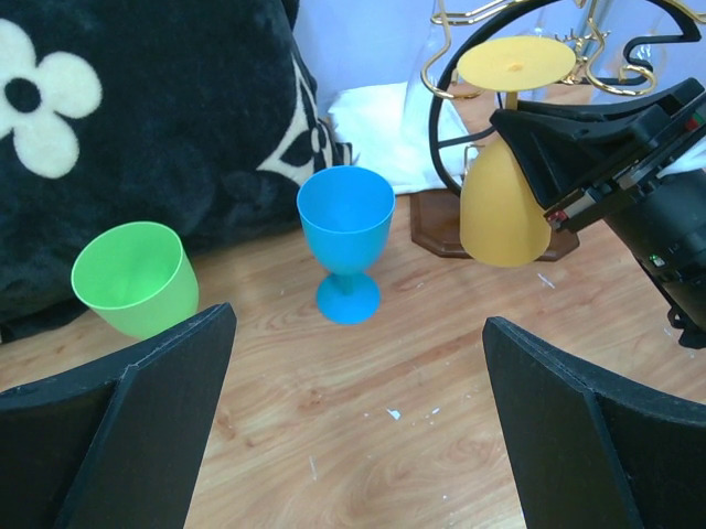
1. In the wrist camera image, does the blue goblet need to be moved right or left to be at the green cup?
left
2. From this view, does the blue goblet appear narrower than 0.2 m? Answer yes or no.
yes
